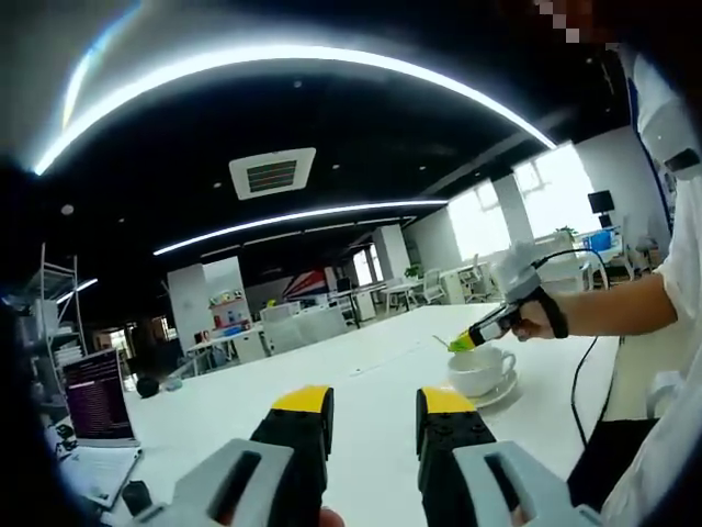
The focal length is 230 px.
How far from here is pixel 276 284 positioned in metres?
5.14

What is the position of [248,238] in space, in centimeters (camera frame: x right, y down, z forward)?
(-259.9, -100.2, 450.0)

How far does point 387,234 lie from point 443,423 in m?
6.19

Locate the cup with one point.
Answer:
(479, 368)

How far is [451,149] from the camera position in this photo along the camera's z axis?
121.18 inches

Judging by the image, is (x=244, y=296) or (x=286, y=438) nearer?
(x=286, y=438)

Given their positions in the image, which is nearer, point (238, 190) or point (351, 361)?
point (351, 361)

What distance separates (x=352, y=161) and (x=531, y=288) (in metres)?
3.15

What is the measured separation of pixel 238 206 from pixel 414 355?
10.951ft

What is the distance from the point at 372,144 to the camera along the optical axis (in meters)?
2.59

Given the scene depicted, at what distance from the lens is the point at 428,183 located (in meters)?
4.33

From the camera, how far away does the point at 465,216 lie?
17.850 feet

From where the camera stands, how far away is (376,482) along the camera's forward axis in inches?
8.42

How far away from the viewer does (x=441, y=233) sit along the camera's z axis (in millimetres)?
6123

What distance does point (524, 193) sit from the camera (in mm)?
3798

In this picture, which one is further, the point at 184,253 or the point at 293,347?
the point at 184,253

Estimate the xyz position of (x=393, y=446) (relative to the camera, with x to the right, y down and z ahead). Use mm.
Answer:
(38, 241, 285)

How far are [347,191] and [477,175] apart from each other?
9.572ft
